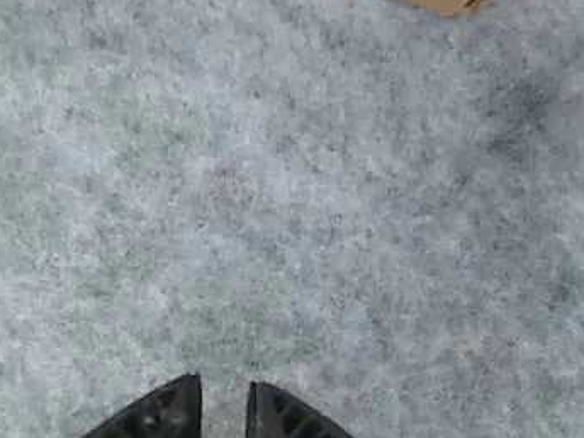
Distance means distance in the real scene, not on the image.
The distance of the spot at column 309, row 197 from the spot at column 342, row 303 is about 0.023m.
The camera's distance to the spot at column 50, row 43 comes out to 0.154m.
From the lens, the spot at column 342, row 303 is about 0.159m away.
The spot at column 155, row 172 appears at a camera distance of 0.155m.
Taking depth into account, the spot at column 111, row 374 and the spot at column 481, row 165 are 0.089m apart.
Depth-wise, of the spot at column 111, row 374 and the spot at column 481, row 165, the nearer is the spot at column 111, row 374.
